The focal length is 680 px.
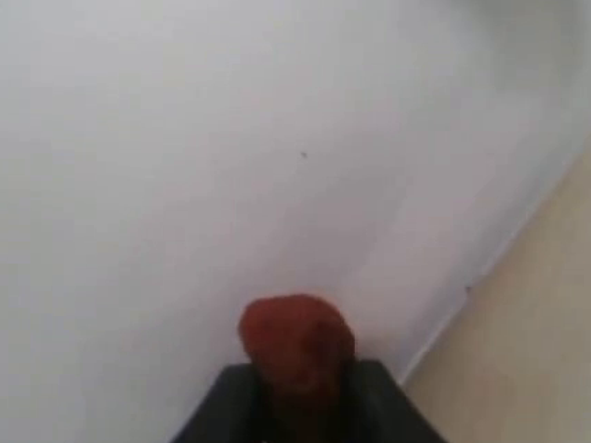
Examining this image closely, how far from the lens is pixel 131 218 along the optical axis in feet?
0.446

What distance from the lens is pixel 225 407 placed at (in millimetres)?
97

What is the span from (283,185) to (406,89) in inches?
1.19

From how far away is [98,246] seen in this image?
0.448ft

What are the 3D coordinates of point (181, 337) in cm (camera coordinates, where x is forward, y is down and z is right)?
(13.7, 2.3, -2.3)

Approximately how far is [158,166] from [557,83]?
78 mm

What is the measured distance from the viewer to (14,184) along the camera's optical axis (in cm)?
13.7

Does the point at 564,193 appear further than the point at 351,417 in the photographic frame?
Yes

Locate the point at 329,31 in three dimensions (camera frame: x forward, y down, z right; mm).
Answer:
(132, -37, 6)

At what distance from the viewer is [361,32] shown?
0.431 ft

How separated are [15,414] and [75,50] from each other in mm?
75

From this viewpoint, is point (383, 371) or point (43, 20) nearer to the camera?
point (383, 371)

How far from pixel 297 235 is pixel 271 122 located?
2.3 centimetres

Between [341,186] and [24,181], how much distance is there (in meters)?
0.063

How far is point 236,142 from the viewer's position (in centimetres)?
13.4

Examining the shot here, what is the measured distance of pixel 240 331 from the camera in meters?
0.122

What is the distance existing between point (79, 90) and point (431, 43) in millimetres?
69

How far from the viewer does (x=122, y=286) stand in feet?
0.449

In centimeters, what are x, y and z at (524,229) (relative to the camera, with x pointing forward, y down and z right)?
(13.2, 0.2, 4.4)

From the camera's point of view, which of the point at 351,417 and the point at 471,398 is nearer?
the point at 351,417

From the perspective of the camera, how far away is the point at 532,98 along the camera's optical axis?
13.0cm
